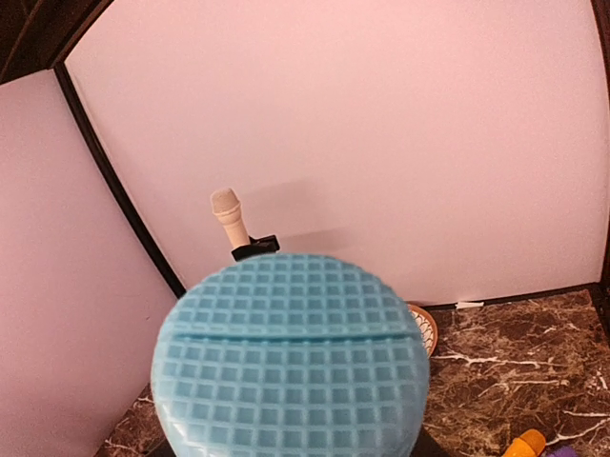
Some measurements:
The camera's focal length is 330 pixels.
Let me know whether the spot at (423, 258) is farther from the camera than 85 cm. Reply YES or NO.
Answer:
NO.
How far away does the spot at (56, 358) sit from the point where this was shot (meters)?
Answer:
0.630 m.
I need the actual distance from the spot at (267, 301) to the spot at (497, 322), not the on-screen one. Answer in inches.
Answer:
25.7 in.
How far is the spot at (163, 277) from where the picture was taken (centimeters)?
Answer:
100.1 cm.
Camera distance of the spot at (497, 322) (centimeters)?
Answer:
55.6 cm.
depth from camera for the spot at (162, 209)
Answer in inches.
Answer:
34.1 in.
